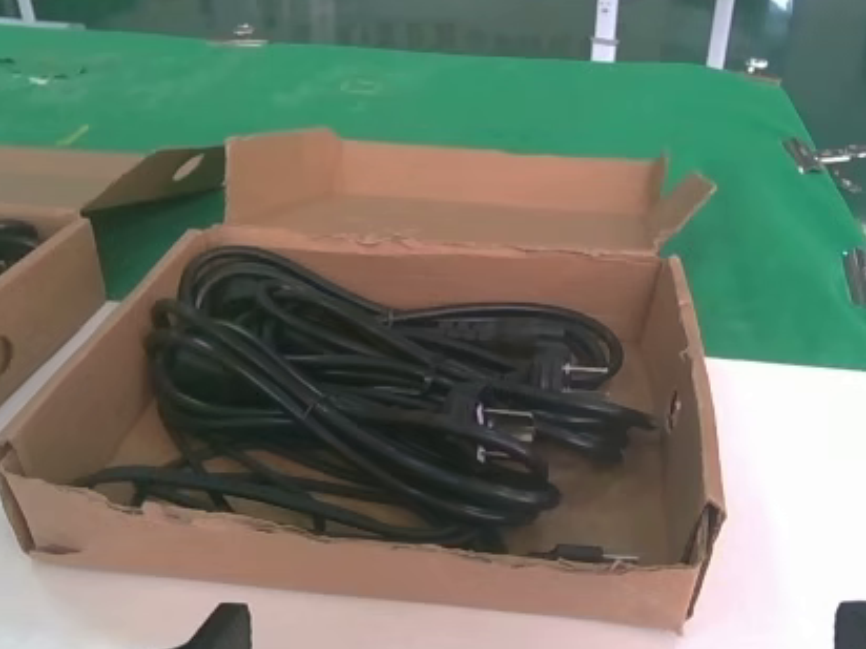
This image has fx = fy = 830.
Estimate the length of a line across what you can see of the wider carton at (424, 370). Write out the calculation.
Real span ≈ 24.9 cm
Edges: (95, 336), (710, 400)
Apparent span = √((710 - 95)² + (400 - 336)²) = 618 px
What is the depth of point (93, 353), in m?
0.332
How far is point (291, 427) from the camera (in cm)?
33.7
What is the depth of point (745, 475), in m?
0.353
